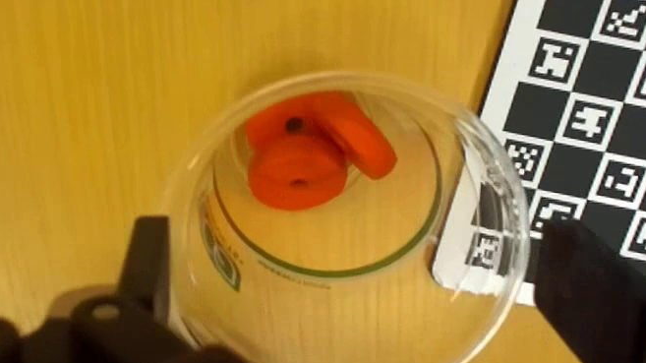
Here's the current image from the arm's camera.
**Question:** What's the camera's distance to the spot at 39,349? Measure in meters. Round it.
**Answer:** 0.11 m

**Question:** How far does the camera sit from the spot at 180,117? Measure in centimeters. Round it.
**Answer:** 28 cm

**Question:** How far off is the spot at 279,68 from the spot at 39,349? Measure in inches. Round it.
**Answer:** 7 in

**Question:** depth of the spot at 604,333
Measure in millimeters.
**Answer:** 145 mm

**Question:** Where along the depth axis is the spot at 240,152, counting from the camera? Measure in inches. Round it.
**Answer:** 11 in

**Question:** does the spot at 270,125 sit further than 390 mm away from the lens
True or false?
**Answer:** false

